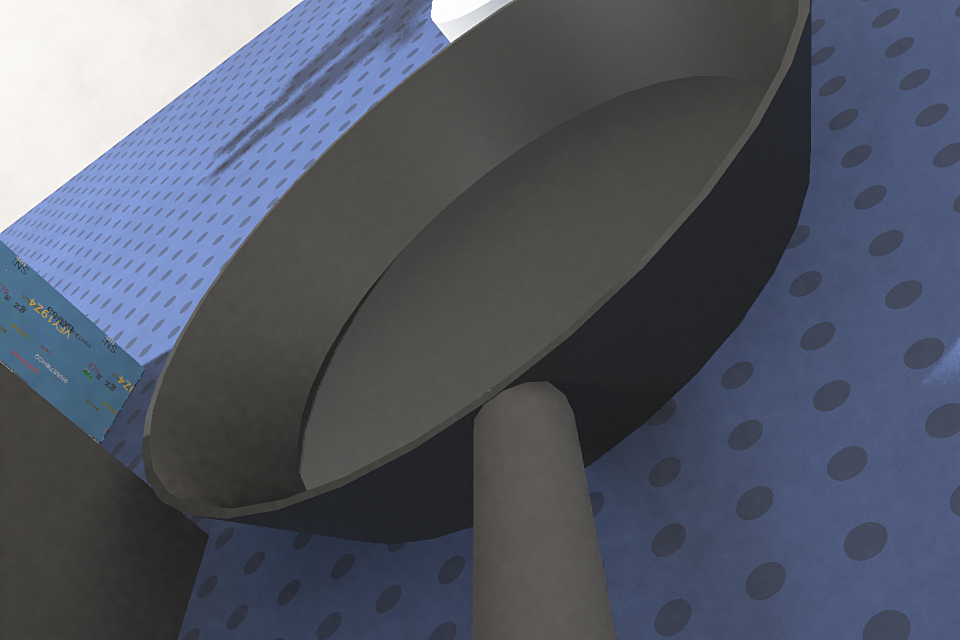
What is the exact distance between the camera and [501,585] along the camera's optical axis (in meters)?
0.179

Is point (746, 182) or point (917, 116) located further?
point (917, 116)

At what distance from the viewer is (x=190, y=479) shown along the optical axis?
34.1cm

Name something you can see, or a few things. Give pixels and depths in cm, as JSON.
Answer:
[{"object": "pan", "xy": [488, 278], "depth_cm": 38.6}]

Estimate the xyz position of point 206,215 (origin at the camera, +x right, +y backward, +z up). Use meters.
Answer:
(-0.160, -0.696, 0.061)

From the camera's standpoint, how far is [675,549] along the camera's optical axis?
24.8cm

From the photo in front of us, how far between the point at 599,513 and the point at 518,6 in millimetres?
229

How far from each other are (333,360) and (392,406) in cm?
6.0

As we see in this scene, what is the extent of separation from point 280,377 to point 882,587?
250mm

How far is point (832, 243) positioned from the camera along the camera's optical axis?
288mm

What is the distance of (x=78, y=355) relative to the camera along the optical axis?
53.6cm

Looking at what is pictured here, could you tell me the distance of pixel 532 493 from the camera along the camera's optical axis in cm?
20.2

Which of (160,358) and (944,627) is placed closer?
(944,627)

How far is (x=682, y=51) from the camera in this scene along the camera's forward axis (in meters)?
0.395

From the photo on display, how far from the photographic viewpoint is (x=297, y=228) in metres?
0.447

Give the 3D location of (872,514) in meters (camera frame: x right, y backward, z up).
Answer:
(0.073, -0.221, -0.036)

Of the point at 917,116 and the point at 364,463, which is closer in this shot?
the point at 917,116

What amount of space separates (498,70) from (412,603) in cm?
22.3
